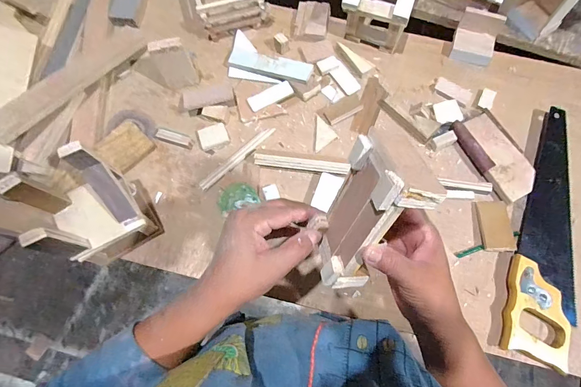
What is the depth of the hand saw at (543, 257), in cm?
49.5
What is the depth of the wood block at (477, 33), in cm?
56.9
